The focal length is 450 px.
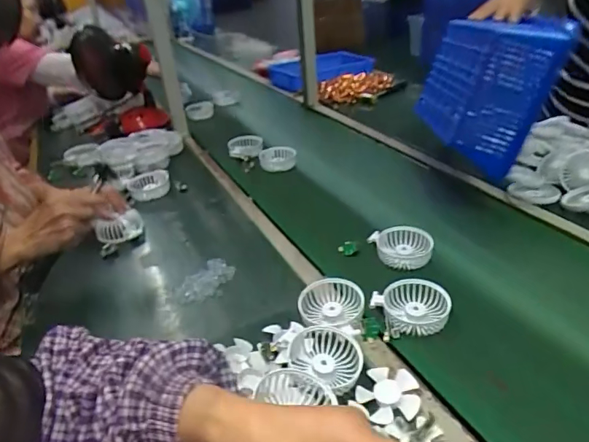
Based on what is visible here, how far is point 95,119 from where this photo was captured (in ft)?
5.459

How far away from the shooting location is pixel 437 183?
112.1cm

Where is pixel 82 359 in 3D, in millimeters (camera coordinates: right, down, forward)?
(-167, 109, 355)

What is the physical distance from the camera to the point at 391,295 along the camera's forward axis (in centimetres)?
66.1

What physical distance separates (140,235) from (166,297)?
0.208m

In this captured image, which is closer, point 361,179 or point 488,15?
point 488,15

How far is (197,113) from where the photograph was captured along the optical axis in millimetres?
1609

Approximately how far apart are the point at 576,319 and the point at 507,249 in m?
0.158

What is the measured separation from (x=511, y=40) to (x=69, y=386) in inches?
32.87

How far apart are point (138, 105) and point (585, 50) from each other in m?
1.258

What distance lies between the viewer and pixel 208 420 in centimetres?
28.6

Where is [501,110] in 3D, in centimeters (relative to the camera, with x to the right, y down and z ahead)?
(39.0, -20.9, 85.4)

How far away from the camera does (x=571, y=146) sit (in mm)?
980

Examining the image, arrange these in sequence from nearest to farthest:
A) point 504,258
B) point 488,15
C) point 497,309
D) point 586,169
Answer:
point 497,309
point 504,258
point 586,169
point 488,15

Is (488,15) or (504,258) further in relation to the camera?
(488,15)

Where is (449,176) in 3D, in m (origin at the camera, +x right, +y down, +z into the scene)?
(0.363, -0.103, 1.060)

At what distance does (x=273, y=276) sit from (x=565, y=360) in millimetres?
427

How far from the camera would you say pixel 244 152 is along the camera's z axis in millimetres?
1224

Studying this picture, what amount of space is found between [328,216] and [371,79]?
92.9 centimetres

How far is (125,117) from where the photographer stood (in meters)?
1.522

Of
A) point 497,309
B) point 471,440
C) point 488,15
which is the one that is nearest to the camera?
point 471,440

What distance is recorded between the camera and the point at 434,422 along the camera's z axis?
1.612 feet

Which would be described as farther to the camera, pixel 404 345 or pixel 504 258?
pixel 504 258
